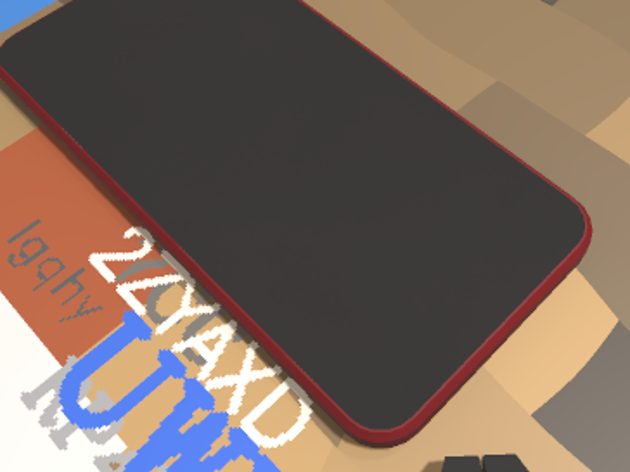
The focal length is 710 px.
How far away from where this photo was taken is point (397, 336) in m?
0.148

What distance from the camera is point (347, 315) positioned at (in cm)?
15.2

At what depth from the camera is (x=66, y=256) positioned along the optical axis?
0.177 m

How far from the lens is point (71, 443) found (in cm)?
15.5

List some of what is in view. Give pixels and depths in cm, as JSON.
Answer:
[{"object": "phone", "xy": [300, 180], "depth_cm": 17.0}]

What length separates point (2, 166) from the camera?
0.193 metres

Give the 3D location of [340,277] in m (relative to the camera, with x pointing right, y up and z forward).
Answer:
(0.006, -0.009, 0.156)

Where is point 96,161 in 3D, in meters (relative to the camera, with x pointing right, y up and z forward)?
(-0.052, 0.018, 0.180)

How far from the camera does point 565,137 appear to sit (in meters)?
0.177

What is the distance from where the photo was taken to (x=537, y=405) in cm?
14.5

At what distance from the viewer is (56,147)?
19.5 cm
